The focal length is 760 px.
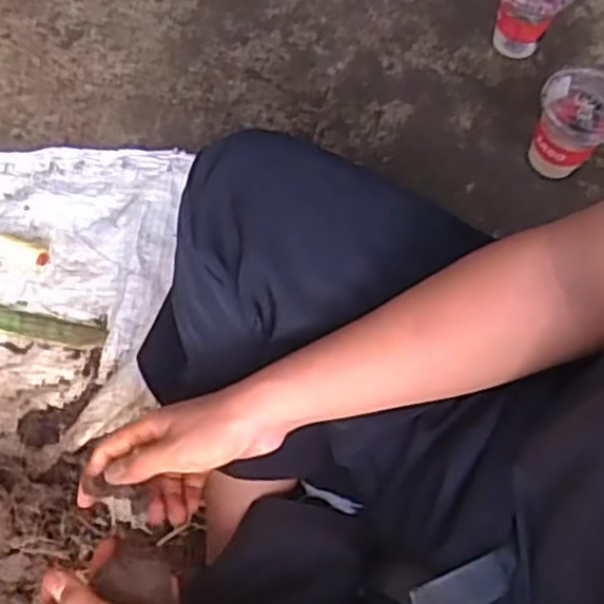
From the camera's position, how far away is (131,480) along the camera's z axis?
0.549 metres

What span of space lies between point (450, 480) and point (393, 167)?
19.17 inches

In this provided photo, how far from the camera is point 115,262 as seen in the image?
0.831 meters

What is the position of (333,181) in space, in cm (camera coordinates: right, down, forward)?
(2.4, -9.2, 57.9)

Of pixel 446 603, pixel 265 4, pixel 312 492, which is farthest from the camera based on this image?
pixel 265 4

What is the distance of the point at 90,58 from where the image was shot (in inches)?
37.35

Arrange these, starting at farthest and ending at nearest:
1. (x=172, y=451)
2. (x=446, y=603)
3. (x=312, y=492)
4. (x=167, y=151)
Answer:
(x=167, y=151)
(x=312, y=492)
(x=172, y=451)
(x=446, y=603)

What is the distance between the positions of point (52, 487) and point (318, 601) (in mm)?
272

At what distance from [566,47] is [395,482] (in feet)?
2.367

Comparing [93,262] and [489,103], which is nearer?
[93,262]

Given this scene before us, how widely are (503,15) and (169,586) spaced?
0.783m

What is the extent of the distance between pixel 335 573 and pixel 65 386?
342 millimetres

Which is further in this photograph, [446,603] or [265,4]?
[265,4]

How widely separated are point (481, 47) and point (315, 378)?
25.51 inches

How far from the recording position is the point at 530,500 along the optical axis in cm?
45.2

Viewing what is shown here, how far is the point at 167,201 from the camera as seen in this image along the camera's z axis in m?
0.859

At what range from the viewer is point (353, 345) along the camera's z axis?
20.58 inches

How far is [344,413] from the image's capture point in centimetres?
54.5

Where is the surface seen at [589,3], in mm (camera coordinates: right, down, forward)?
(402, -417, 1043)

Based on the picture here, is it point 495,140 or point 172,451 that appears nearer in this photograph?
point 172,451

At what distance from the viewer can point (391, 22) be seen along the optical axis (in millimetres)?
993

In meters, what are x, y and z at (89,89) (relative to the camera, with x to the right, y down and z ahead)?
(-0.263, -0.263, 0.933)

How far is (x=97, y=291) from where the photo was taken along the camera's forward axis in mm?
817
